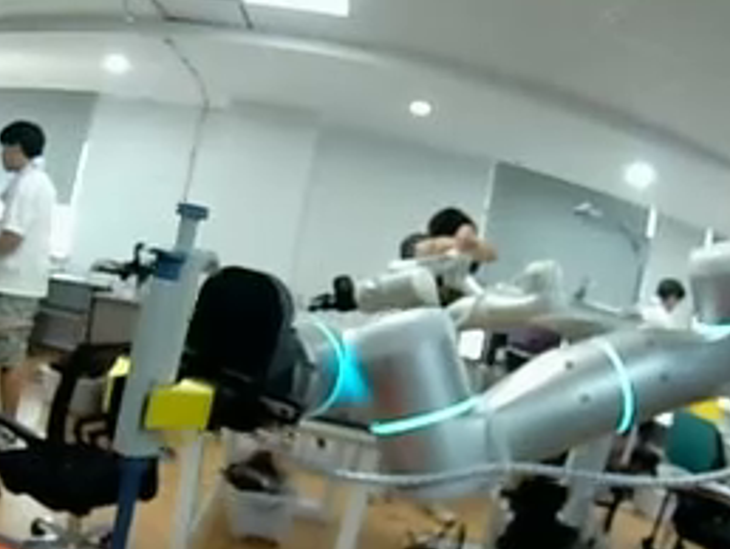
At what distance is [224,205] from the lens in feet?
16.73

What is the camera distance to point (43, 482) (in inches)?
57.05

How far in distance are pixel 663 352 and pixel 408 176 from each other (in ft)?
15.52

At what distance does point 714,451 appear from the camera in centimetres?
200.6

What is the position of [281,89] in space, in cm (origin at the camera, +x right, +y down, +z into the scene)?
(-60.2, -145.2, 449.2)

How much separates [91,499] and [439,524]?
2.01 metres

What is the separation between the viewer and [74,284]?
465.2 cm

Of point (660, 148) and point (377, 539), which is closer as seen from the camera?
point (377, 539)

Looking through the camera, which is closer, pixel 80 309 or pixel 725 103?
pixel 725 103

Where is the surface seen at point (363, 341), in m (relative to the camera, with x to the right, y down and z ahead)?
(-0.001, 0.060, 0.544)

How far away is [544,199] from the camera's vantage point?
17.331 feet

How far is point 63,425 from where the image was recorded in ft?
4.88

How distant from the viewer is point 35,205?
2.52 metres

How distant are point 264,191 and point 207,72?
1215mm

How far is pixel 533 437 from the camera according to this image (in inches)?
20.84

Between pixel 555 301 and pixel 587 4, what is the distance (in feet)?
5.77

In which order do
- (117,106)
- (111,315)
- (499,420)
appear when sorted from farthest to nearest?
(117,106), (111,315), (499,420)

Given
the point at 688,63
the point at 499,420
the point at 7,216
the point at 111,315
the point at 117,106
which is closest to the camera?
the point at 499,420

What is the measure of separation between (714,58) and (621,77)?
0.70 metres

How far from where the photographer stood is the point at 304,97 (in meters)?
4.62

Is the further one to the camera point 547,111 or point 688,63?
point 547,111

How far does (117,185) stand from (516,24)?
3725 mm

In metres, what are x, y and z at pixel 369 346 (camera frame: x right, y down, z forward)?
(0.004, 0.064, 0.536)
